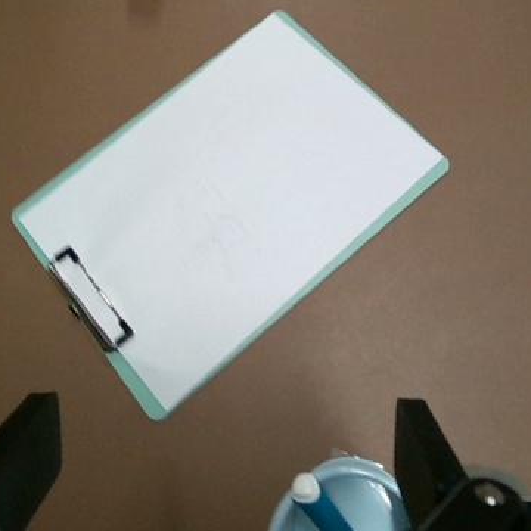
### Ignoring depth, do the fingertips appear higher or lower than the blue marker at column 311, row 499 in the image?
Higher

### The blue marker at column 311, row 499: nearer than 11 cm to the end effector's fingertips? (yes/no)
No

